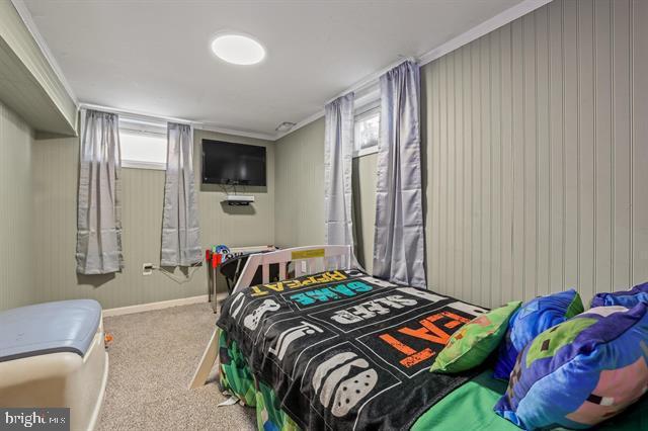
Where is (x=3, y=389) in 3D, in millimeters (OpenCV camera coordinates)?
(-1296, 702, 1117)

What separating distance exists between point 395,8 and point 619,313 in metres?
1.70

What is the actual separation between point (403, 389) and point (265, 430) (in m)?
0.82

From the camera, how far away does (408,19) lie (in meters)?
1.66

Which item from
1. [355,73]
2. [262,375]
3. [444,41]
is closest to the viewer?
[262,375]

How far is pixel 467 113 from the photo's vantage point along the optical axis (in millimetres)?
1803

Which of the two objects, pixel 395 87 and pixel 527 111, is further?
pixel 395 87

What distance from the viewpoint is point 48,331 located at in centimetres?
140

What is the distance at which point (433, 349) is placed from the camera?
1.12 meters

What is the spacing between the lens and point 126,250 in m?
3.19

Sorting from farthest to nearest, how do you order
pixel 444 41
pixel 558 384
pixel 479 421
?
pixel 444 41 > pixel 479 421 > pixel 558 384

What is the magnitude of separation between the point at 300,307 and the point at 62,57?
2462 mm

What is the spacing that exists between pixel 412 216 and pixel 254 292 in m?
1.24

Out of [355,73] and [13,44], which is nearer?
[13,44]

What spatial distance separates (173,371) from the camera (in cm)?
202

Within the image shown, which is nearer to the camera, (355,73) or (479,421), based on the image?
(479,421)

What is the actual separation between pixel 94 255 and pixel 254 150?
2.21m

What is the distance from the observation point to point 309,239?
3.41m

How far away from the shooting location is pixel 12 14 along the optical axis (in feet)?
4.70

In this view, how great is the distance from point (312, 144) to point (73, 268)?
295 cm

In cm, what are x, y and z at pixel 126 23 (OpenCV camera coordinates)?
(-119, -116, 167)

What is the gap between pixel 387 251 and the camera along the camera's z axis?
2211 mm

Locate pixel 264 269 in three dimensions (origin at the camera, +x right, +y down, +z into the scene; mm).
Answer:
(-441, 404, 2059)
